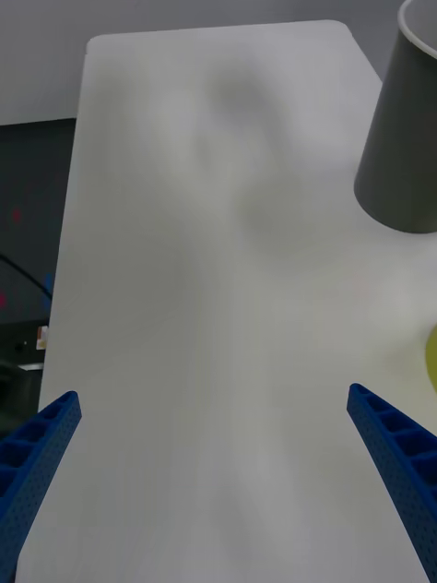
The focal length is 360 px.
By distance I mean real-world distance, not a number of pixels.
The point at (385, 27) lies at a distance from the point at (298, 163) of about 1689mm.
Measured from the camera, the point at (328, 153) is 613mm away.
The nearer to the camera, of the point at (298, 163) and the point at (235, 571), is the point at (235, 571).
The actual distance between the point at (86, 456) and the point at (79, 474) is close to 17mm.
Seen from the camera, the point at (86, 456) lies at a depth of 362mm.
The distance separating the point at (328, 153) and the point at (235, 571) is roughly 591mm.
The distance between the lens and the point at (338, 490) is 352mm.
